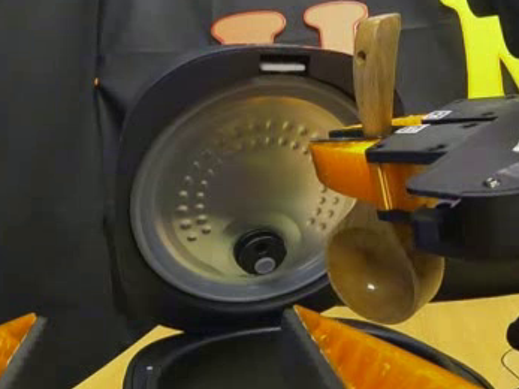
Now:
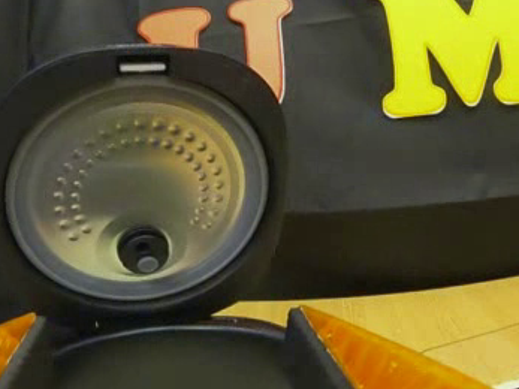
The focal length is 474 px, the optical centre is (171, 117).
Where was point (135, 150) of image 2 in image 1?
[264, 150]
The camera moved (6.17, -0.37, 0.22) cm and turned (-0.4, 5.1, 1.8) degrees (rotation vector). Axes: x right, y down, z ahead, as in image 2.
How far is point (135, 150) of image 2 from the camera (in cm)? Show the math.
In image 1: (264, 150)
Lens distortion: too large to triangulate
Depth by eye: about 33.2 cm
